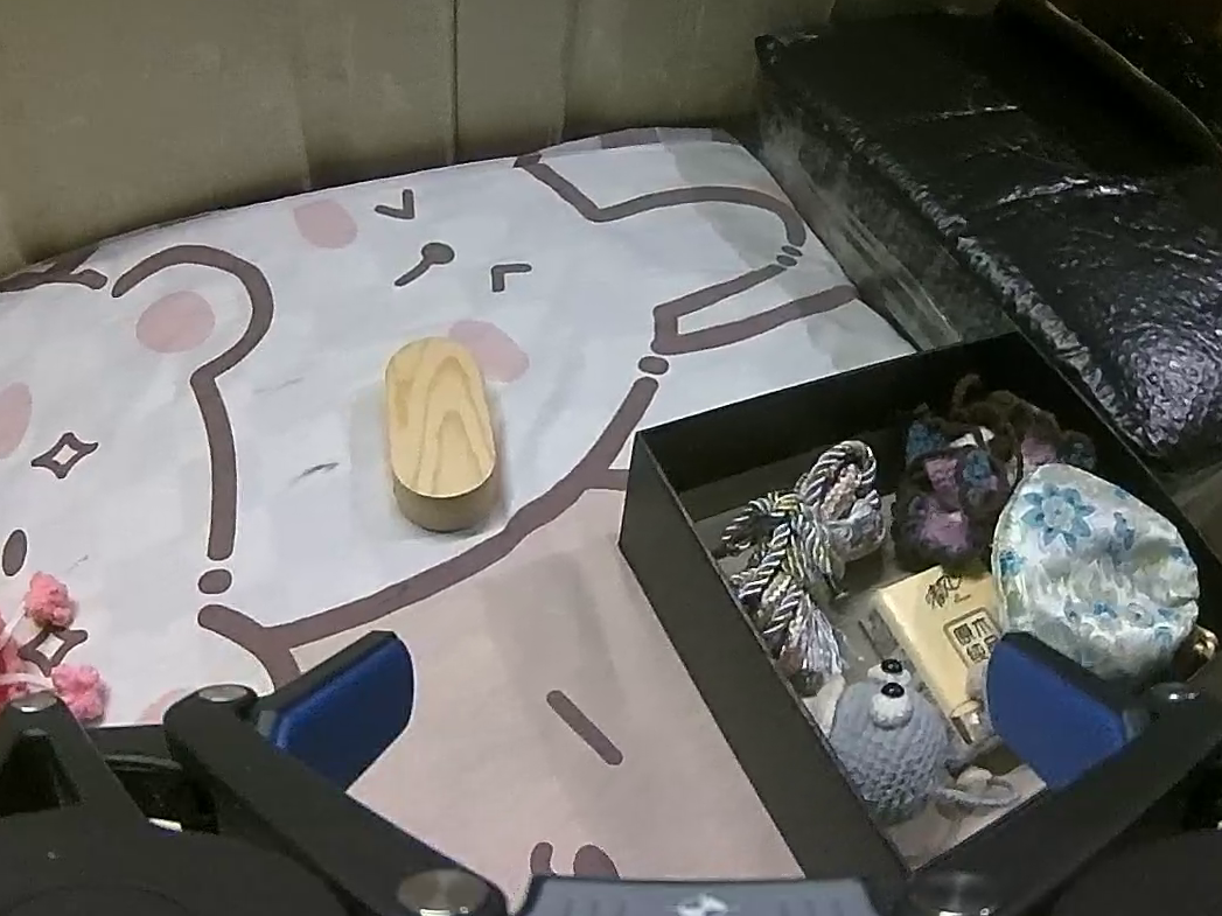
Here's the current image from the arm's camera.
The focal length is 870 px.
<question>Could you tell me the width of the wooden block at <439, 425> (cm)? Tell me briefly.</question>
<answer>The wooden block at <439, 425> measures 4.5 cm across.</answer>
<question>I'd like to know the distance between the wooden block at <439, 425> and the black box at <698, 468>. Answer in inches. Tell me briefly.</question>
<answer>The distance from the wooden block at <439, 425> to the black box at <698, 468> is 4.3 in.</answer>
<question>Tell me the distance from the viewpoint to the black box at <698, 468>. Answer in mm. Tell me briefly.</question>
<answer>The distance from the camera to the black box at <698, 468> is 338 mm.</answer>
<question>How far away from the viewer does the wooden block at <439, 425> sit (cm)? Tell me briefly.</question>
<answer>The distance from the camera to the wooden block at <439, 425> is 35.3 cm.</answer>
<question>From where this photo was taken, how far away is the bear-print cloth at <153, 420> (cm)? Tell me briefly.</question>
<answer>Looking through the camera, the bear-print cloth at <153, 420> is about 35.6 cm away.</answer>
